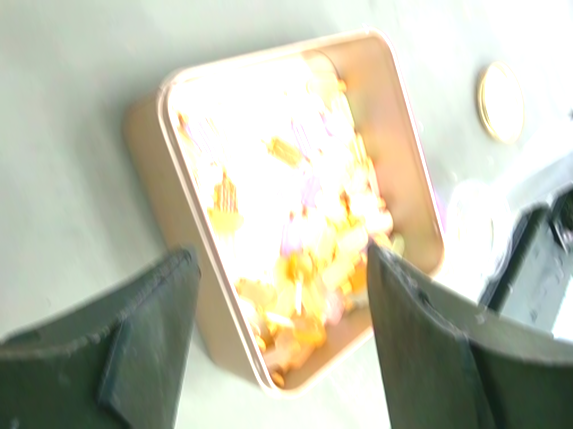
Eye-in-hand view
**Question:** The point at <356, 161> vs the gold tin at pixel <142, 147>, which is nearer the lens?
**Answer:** The gold tin at pixel <142, 147>

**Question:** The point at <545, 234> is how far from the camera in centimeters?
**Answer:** About 57.9 cm

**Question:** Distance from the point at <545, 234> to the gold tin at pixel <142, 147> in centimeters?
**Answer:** About 54.3 cm

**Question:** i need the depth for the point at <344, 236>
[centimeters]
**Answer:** About 33.4 cm

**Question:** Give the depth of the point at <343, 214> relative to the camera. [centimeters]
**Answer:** About 33.5 cm

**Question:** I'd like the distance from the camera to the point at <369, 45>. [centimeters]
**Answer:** About 31.2 cm

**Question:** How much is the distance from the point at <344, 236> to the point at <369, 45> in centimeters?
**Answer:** About 13.9 cm

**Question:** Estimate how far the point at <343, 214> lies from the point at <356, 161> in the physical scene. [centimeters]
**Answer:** About 4.8 cm

